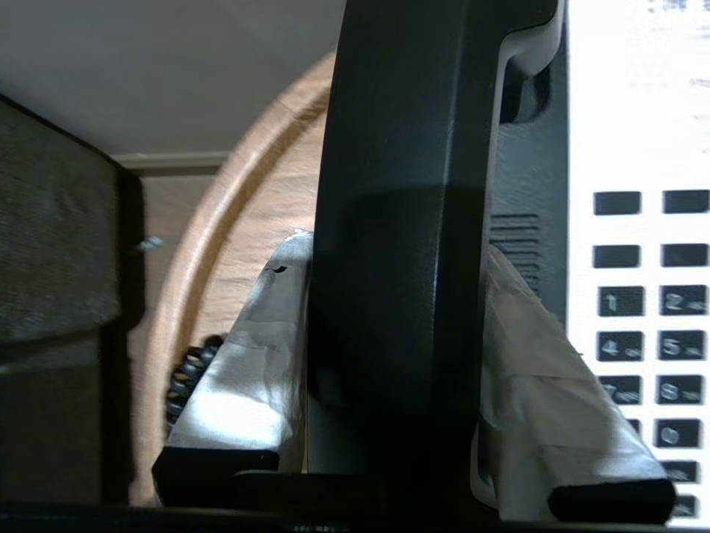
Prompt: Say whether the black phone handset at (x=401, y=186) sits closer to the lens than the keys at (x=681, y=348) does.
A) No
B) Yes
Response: B)

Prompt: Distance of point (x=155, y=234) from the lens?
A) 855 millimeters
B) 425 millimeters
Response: A)

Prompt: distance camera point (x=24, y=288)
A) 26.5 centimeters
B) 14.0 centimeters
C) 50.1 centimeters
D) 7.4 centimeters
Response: C)

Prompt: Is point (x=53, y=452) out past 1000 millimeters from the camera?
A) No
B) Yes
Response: A)

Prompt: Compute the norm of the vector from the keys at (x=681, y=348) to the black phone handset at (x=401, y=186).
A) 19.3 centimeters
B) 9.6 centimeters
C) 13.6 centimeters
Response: C)

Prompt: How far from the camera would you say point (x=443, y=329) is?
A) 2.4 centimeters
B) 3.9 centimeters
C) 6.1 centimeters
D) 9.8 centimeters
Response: D)

